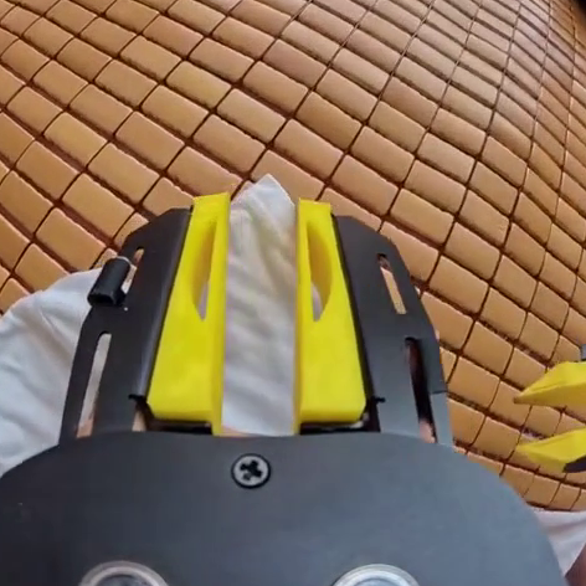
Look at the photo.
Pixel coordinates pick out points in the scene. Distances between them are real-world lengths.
Distance between pixel <137, 127> and pixel <247, 113> please
Roughly is fine. That's roughly 68 mm.
Depth estimate for pixel <499, 93>, please. Roughly is fine. Looks like 220 mm.
What's the z-distance of pixel <32, 334> from the camera? Roughly is fine. The camera is 159 mm from pixel <32, 334>.
Does pixel <507, 202> or pixel <137, 127> sit farther from the camera? Pixel <507, 202> is the farther one.
is pixel <35, 435> further away than 400 mm from cam
(Y/N) N
What's the range from the camera to pixel <25, 8>? Roughly is fine. I'd say 156 mm.
How far away from the viewer does pixel <247, 113> sit? Roughly is fine. Around 187 mm.
